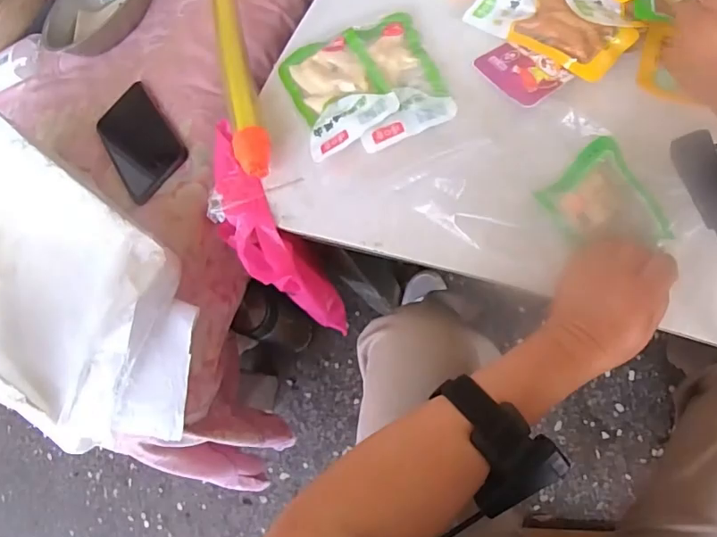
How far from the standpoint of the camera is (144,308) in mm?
473

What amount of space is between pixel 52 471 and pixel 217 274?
80.2cm

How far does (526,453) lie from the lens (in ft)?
1.103

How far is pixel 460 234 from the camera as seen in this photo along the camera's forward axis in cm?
41.2

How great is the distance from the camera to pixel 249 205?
18.28 inches

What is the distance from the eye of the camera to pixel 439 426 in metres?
0.315

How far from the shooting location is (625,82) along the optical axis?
0.420 meters

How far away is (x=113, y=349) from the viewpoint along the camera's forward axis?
0.435 metres

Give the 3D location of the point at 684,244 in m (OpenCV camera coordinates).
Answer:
(0.247, -0.025, 0.367)

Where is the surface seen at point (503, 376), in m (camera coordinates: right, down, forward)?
(0.094, 0.071, 0.343)

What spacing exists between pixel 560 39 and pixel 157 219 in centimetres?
41.1

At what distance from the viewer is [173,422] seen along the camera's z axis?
0.509m

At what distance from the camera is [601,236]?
374mm

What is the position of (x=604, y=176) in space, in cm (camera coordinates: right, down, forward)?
(17.7, -7.3, 37.4)
